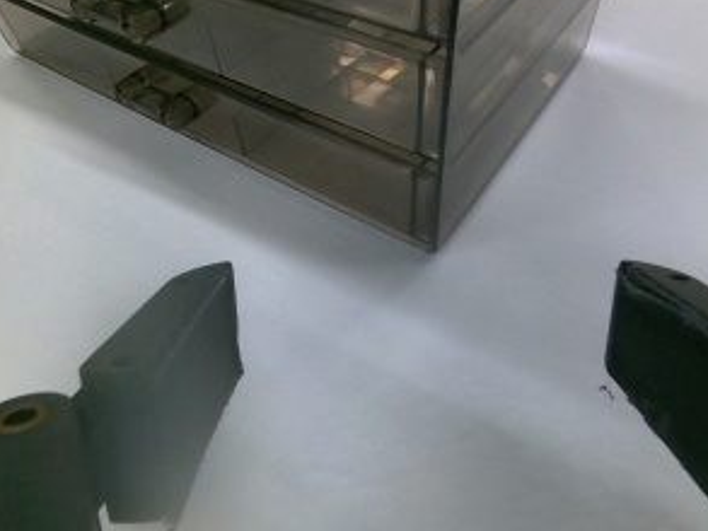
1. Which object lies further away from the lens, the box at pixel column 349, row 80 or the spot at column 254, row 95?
The spot at column 254, row 95, it's more distant.
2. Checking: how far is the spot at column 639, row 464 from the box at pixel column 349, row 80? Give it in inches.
roughly 4.7 inches
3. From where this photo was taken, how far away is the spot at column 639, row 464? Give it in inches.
That's 4.9 inches.
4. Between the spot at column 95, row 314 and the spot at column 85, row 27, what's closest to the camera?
I'd say the spot at column 95, row 314.
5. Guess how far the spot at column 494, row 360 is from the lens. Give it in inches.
The camera is 5.6 inches from the spot at column 494, row 360.
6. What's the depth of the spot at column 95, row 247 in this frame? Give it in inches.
About 7.1 inches.
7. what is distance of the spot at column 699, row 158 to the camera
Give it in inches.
7.2 inches or so.
